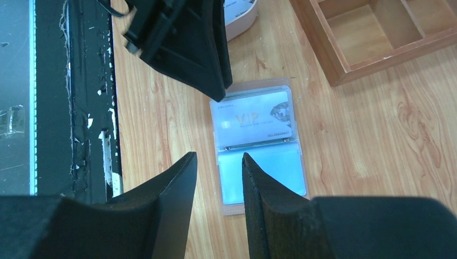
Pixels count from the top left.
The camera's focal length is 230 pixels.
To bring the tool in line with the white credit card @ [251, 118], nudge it right.
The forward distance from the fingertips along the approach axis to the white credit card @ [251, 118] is 10.4 centimetres.
